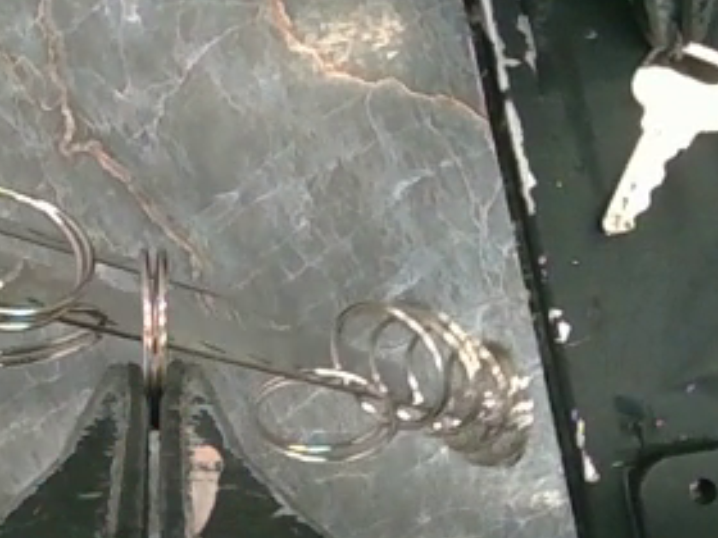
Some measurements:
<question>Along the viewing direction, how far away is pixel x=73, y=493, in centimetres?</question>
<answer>9.9 cm</answer>
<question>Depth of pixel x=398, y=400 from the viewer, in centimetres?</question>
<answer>29.1 cm</answer>
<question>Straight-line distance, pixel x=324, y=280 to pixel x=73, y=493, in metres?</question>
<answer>0.197 m</answer>
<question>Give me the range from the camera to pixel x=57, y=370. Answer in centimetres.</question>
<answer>29.2 cm</answer>
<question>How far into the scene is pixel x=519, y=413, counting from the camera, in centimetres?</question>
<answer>29.1 cm</answer>
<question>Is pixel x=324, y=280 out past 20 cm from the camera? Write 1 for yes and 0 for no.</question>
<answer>1</answer>
